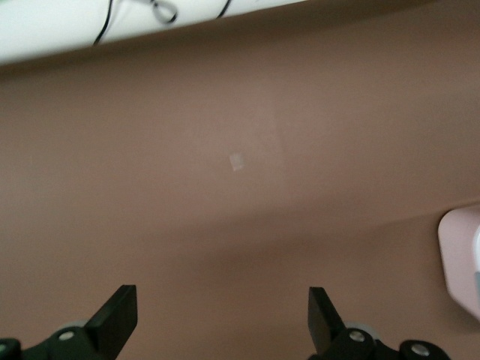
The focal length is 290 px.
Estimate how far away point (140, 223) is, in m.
0.587
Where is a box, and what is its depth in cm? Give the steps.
Location: (459, 262)
Endpoints: (459, 208), (459, 304)
Size in pixels = 304 − 208 = 96 px
Actual size ≈ 17.7 cm
Distance from the camera = focal length × actual size ÷ size in pixels = 290 × 17.7 ÷ 96 = 53.5 cm
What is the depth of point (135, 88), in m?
0.567
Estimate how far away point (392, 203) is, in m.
0.570
